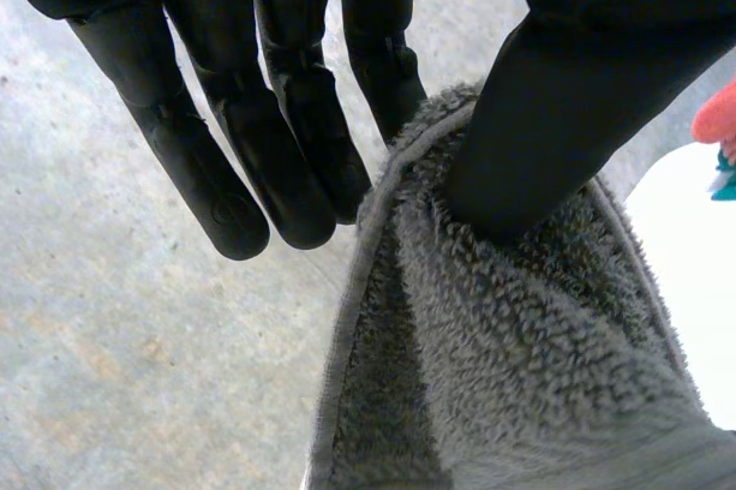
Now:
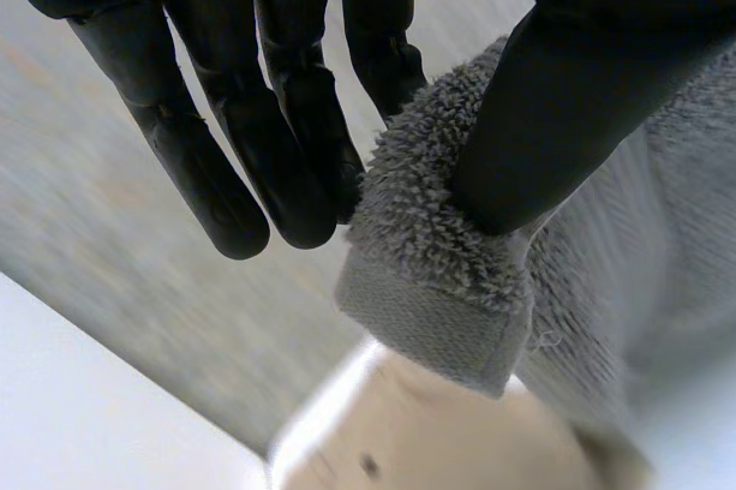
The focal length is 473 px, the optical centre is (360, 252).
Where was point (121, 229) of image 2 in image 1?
[53, 467]
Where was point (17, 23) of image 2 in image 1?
out of view
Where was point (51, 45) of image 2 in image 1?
[6, 280]
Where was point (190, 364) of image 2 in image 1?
out of view
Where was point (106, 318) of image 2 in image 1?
out of view
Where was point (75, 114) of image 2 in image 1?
[19, 346]
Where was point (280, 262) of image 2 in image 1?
out of view
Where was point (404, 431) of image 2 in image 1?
out of view
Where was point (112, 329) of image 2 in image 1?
out of view
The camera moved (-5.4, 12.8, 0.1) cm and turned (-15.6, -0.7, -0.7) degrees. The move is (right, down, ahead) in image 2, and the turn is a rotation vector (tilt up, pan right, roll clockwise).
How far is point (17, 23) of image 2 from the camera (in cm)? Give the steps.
Match in image 1: out of view, so can't triangulate
Depth by eye ~ 56.8 cm
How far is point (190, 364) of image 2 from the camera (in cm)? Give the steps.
Match in image 1: out of view, so can't triangulate
Depth by eye ~ 69.1 cm
